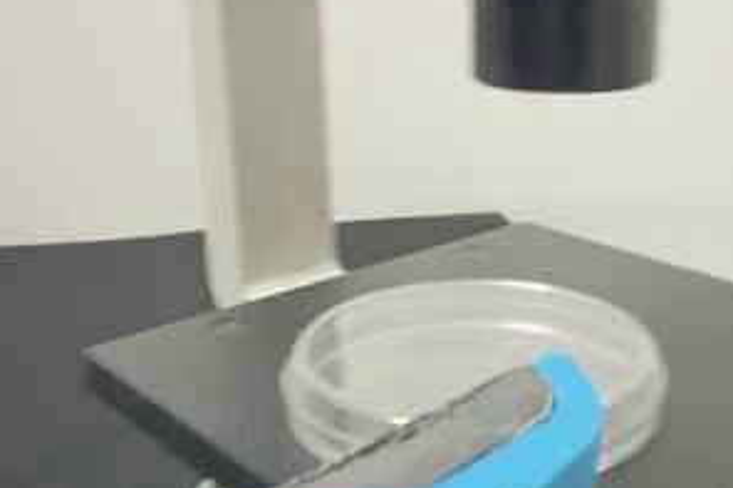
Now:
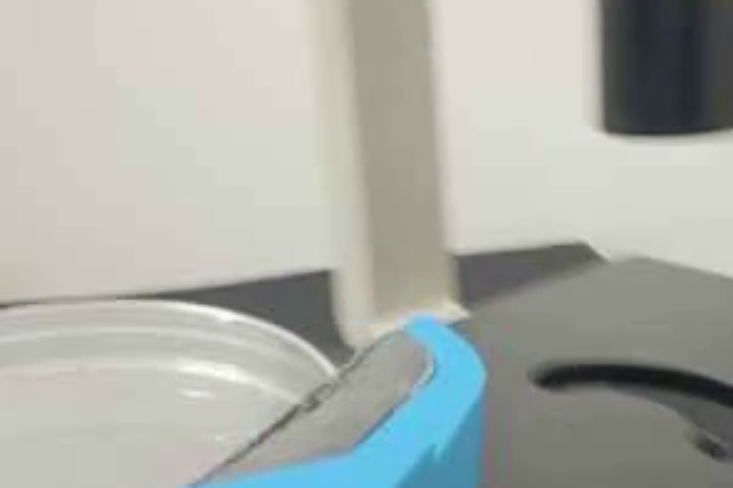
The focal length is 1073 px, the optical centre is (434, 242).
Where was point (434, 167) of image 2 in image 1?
[316, 123]
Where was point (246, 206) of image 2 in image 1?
[142, 163]
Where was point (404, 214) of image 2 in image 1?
[282, 172]
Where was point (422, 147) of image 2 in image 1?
[303, 100]
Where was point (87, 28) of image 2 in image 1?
out of view
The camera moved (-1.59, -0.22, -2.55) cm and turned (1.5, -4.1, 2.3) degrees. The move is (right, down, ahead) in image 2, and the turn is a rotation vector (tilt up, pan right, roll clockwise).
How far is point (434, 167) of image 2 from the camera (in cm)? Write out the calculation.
Same point in image 1: (316, 123)
Lens distortion: small
Corrected for the turn = (316, 123) rotated by (-1.5, 4.1, -2.3) degrees = (389, 155)
Disparity in x = 389 - 434 = -45 px
Pixels from centre = 389 - 434 = -45 px
Depth = (focal length * move right - pixels from centre * move ahead) / disparity = (1073 * (-1.59) - (-45) * (-2.55)) / (-45) = (-1706.07 - 114.75) / (-45) = -1820.82 / (-45) = 40.5 cm
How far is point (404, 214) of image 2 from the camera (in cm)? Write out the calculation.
Same point in image 1: (282, 172)
Lens distortion: small
Corrected for the turn = (282, 172) rotated by (-1.5, 4.1, -2.3) degrees = (358, 205)
Disparity in x = 358 - 404 = -46 px
Pixels from centre = 358 - 434 = -76 px
Depth = (focal length * move right - pixels from centre * move ahead) / disparity = (1073 * (-1.59) - (-76) * (-2.55)) / (-46) = (-1706.07 - 193.8) / (-46) = -1899.87 / (-46) = 41.3 cm
